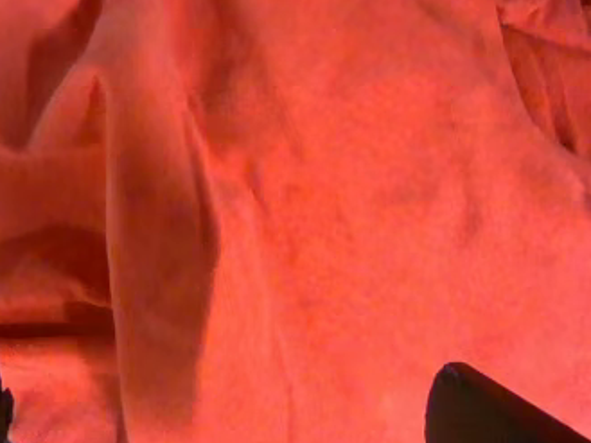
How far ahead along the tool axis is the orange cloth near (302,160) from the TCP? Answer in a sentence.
Along where the gripper points, the separation between its tips and the orange cloth near (302,160) is 8.8 centimeters.

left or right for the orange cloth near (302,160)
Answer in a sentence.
In this image, the orange cloth near (302,160) sits on the gripper's right.

